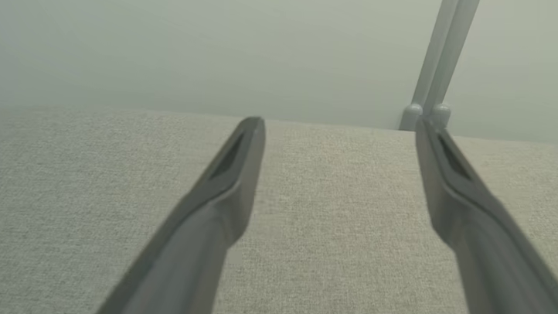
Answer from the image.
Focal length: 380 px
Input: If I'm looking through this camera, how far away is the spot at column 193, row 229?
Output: 8.0 centimeters
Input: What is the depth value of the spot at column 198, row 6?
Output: 58.9 centimeters
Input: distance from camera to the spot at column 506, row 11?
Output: 57.4 centimeters
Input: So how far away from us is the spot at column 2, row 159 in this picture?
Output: 34.0 centimeters
